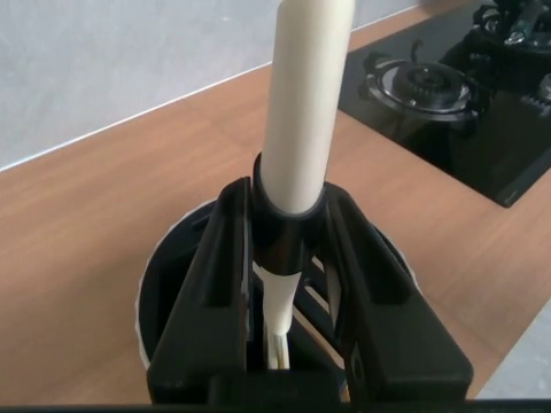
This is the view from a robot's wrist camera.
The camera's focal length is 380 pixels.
How far off is the surface at <441, 283> from the surface at <43, 109>? (Unit: centimeters)
56.7
Which one is more distant from the lens: the surface at <464, 115> or the surface at <441, 283>?
surface at <464, 115>
how far away is the surface at <164, 37> from the camera in this shot
(Unit: centimeters)
58.1
Which is the closer of the two, the surface at <43, 109> or the surface at <77, 312>?
surface at <77, 312>
Checking: how far is the surface at <464, 115> from the surface at <164, 37>? (Unit: centimeters)
48.5
Find the depth of the surface at <71, 236>. (Unit: centimeters)
43.2
